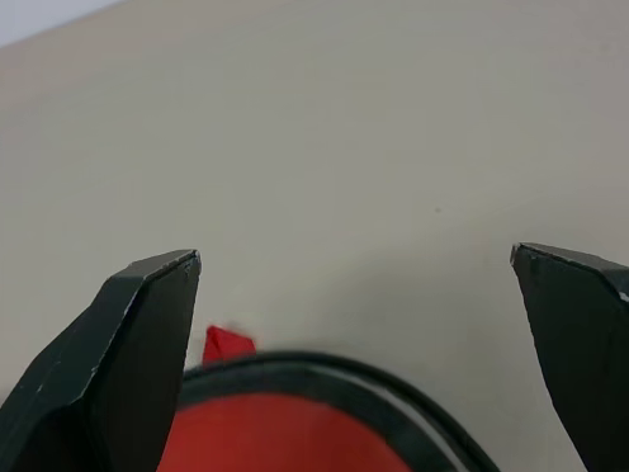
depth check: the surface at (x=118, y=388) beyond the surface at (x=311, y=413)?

No

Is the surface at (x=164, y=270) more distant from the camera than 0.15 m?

No

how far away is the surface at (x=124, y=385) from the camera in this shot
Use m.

0.065 m

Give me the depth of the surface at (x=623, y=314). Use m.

0.072 m

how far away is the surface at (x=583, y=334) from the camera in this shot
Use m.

0.081 m

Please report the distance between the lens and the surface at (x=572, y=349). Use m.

0.084 m

